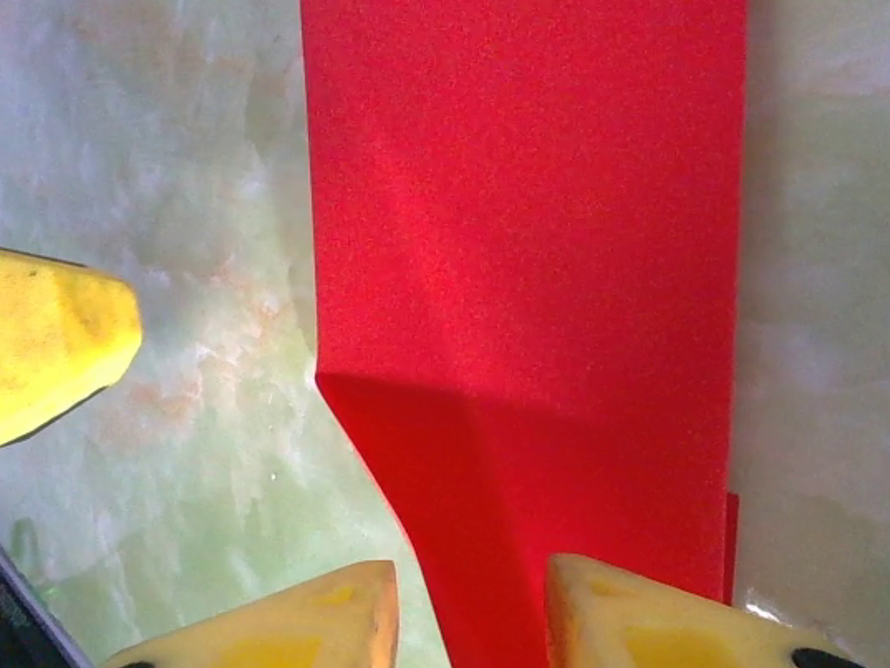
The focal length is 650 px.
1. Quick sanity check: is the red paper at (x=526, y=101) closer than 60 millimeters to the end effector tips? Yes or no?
no
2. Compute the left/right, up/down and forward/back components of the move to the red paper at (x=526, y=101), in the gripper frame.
right by 10 millimeters, up by 62 millimeters, forward by 50 millimeters
